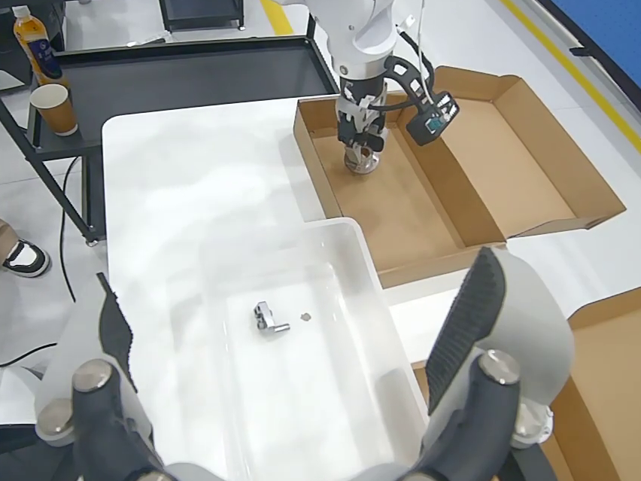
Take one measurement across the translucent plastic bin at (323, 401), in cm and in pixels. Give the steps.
Actual size ≈ 21.1 cm
Opposite edges: (216, 371), (399, 341)
Apparent size = √((399 − 216)² + (371 − 341)²) = 185 px
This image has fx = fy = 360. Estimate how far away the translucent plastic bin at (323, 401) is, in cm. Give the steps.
Depth = focal length × actual size ÷ apparent size = 360 × 21.1 ÷ 185 = 41.1 cm
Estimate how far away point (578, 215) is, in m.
0.575
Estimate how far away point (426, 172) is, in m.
0.615
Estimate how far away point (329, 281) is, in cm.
49.3
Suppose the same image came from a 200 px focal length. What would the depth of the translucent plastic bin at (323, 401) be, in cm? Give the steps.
Depth = focal length × actual size ÷ apparent size = 200 × 21.1 ÷ 185 = 22.8 cm
